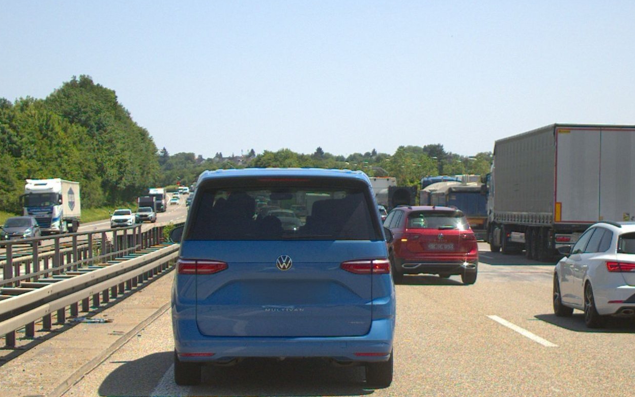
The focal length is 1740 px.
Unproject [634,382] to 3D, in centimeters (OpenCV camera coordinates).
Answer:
(287, 166, 1581)

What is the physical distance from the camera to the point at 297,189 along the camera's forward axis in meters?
14.1

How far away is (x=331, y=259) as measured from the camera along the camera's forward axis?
14.0 meters

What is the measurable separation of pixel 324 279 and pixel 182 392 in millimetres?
1698

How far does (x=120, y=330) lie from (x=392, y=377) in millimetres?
7236

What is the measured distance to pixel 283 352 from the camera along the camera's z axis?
45.5ft

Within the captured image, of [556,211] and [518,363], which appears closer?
[518,363]

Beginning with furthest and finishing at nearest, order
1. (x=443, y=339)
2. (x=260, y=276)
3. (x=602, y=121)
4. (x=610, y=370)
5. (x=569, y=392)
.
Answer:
(x=602, y=121) → (x=443, y=339) → (x=610, y=370) → (x=569, y=392) → (x=260, y=276)

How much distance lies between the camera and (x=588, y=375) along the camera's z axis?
16.4m

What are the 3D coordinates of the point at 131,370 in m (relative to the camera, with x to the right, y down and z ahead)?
(-1.78, 1.64, 16.69)

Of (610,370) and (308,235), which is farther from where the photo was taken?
(610,370)

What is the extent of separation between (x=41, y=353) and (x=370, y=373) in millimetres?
4281

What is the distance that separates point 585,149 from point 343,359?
3570 cm

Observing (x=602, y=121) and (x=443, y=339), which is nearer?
(x=443, y=339)

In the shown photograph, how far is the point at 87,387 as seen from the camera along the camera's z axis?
1503 centimetres

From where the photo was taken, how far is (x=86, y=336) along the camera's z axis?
19.8 m

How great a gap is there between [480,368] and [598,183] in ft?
106

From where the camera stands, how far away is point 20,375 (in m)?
15.2

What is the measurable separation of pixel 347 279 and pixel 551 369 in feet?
12.3

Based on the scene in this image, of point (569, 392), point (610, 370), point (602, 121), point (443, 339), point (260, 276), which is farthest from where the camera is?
point (602, 121)

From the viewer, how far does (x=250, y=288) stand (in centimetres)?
1401

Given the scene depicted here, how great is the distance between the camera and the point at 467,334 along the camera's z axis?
857 inches

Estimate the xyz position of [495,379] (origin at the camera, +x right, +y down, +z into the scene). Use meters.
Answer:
(1.62, 1.65, 15.89)
